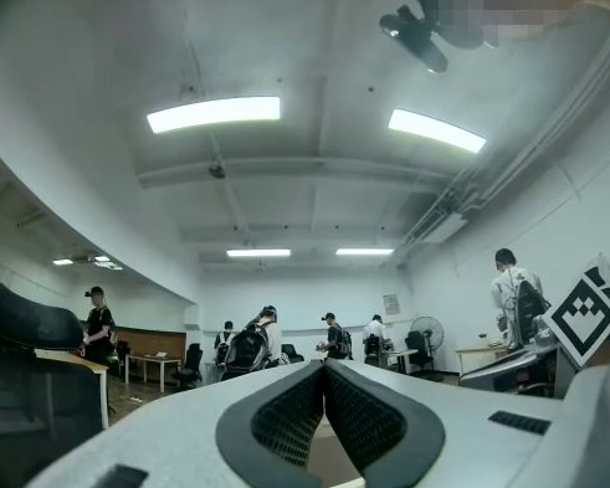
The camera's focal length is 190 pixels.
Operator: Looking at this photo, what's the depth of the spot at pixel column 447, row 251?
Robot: Approximately 348.0 centimetres.
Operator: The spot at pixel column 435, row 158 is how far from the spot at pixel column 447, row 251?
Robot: Approximately 207.3 centimetres.
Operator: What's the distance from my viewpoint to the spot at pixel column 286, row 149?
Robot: Approximately 258.5 centimetres.
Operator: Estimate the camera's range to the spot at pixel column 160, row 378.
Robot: Approximately 295.0 centimetres.
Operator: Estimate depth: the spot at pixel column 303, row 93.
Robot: Approximately 195.8 centimetres.
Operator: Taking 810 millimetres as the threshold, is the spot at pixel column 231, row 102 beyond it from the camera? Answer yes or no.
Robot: Yes.
